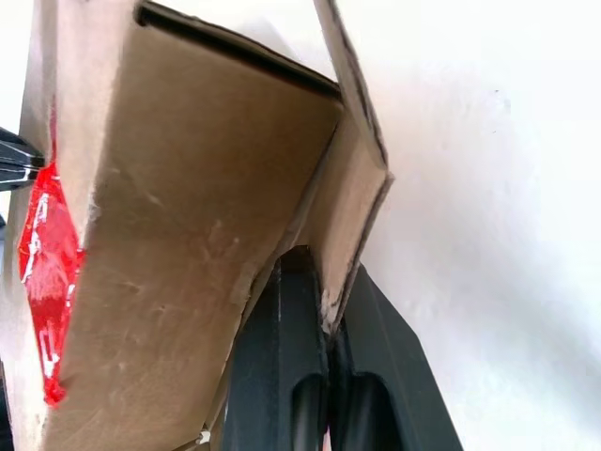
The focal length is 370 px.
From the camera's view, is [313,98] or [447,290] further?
[447,290]

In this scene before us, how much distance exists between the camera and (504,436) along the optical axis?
0.310 ft

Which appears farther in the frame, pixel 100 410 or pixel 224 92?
pixel 100 410

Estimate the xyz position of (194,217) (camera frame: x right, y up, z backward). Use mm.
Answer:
(-21, 1, -78)

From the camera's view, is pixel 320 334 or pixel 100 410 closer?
pixel 320 334

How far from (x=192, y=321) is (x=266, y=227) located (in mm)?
32

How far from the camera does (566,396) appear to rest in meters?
0.086

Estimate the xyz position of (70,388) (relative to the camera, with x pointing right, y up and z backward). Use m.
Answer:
(-0.056, -0.041, -0.091)

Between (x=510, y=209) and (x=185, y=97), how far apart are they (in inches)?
3.13

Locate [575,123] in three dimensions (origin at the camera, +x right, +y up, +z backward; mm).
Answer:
(63, 23, -82)

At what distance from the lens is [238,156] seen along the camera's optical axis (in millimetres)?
74

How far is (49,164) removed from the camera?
111mm

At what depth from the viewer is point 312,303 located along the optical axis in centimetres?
6.7

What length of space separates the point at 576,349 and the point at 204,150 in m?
0.093

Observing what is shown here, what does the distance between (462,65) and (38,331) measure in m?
0.132

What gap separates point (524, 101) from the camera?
8.8cm

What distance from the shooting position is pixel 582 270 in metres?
0.082

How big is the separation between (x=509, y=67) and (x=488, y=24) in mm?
12

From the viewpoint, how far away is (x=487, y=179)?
9.4cm

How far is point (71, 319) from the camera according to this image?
0.079 meters

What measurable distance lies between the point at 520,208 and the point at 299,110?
0.196 feet
